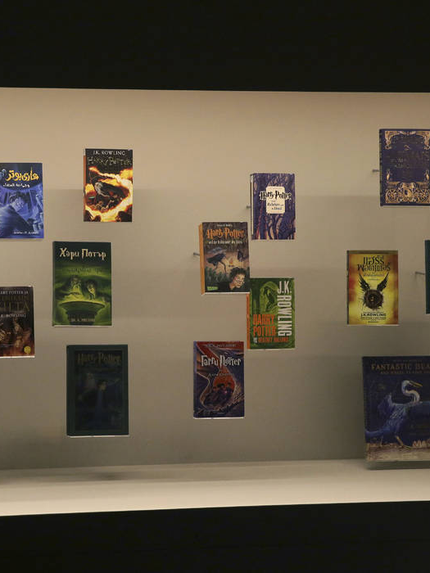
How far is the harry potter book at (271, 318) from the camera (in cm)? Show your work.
Endpoints: (271, 277), (271, 349)
Real size ≈ 29.8 cm
Apparent size = 349 - 277 = 72 px
Focal length ≈ 740 px
Distance = focal length × real size / apparent size = 740 × 29.8 / 72 = 306.3 cm
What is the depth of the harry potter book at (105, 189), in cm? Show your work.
Endpoints: (108, 148), (108, 222)
Real size ≈ 29.3 cm
Apparent size = 222 - 148 = 74 px
Distance = focal length × real size / apparent size = 740 × 29.3 / 74 = 293.0 cm
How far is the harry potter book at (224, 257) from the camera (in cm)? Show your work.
Endpoints: (224, 221), (224, 293)
Real size ≈ 28.8 cm
Apparent size = 293 - 221 = 72 px
Distance = focal length × real size / apparent size = 740 × 28.8 / 72 = 296.0 cm
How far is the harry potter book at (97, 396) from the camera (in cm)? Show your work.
Endpoints: (97, 345), (97, 437)
Real size ≈ 36.8 cm
Apparent size = 437 - 345 = 92 px
Distance = focal length × real size / apparent size = 740 × 36.8 / 92 = 296.0 cm
